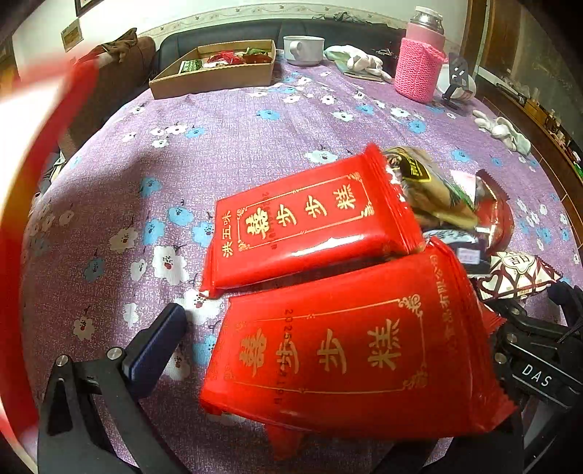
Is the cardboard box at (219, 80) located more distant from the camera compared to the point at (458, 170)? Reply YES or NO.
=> YES
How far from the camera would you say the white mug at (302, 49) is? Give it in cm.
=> Its depth is about 31.6 cm.
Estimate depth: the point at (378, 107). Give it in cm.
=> Estimated at 23.1 cm.
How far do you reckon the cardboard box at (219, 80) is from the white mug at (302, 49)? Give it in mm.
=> Best guess: 194 mm.
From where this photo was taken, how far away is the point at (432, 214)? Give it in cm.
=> I'd say 10.2 cm.
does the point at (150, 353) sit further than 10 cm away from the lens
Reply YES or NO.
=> NO
